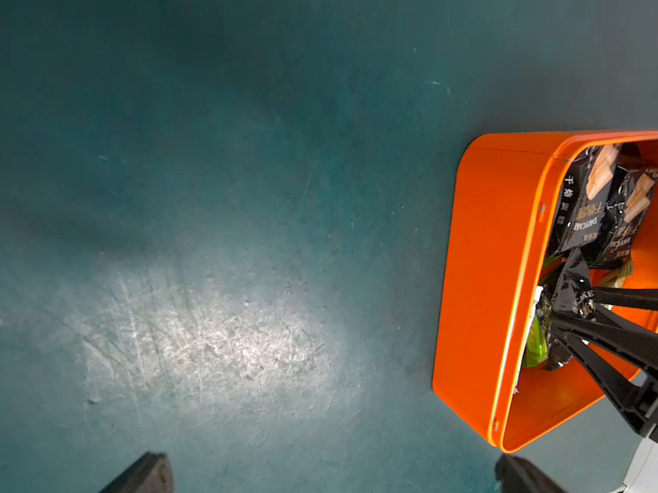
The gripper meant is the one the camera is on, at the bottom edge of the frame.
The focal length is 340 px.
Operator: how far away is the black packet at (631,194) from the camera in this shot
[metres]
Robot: Approximately 0.237 m
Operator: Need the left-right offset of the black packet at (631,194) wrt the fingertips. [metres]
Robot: Right 0.204 m
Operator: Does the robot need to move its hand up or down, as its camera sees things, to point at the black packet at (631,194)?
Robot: Up
